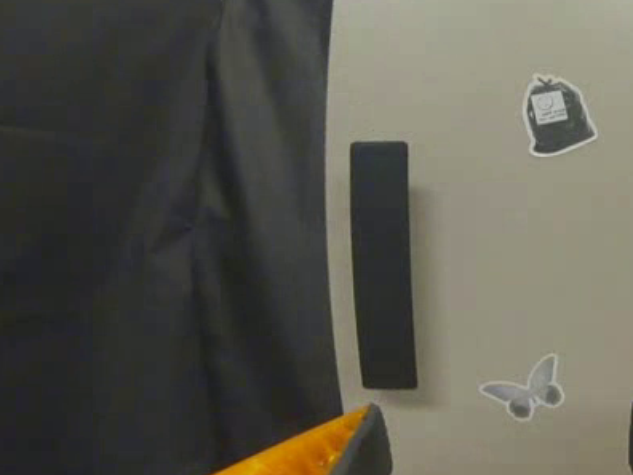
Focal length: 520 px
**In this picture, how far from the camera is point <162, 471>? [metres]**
0.942 metres

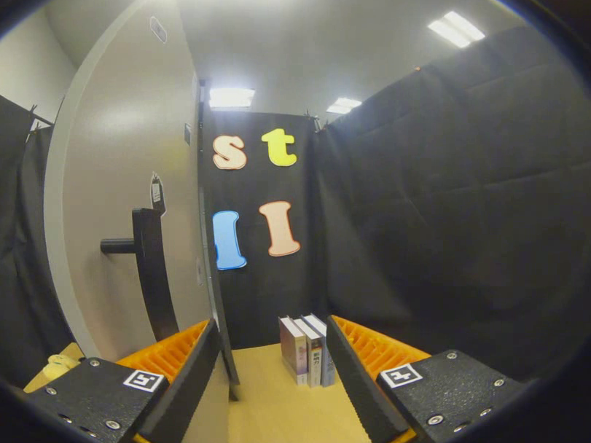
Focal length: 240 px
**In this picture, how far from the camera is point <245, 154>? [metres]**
1.185 metres

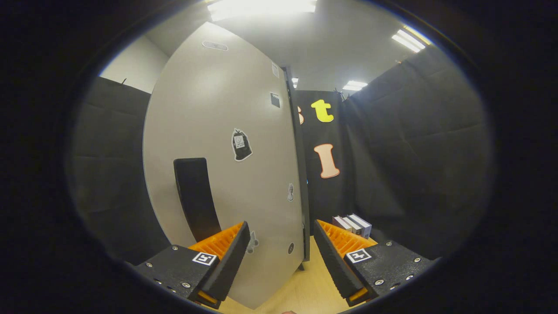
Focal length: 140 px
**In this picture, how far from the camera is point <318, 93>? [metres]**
1.164 metres

